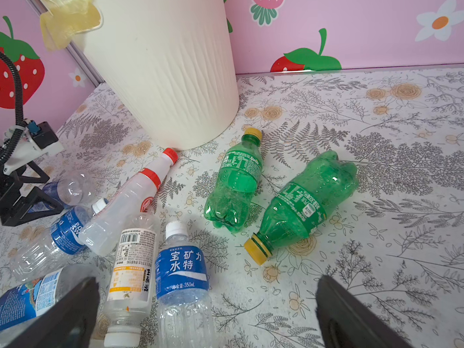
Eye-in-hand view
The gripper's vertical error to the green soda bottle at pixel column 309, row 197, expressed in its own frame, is 0.063 meters down.
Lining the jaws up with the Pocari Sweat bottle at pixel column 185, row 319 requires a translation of 0.023 meters to the left and 0.180 meters down.
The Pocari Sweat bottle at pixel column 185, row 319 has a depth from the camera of 0.258 meters.
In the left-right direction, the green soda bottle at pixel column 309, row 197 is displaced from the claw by 0.121 meters to the right.
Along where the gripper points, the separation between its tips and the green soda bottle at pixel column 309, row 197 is 0.152 meters.
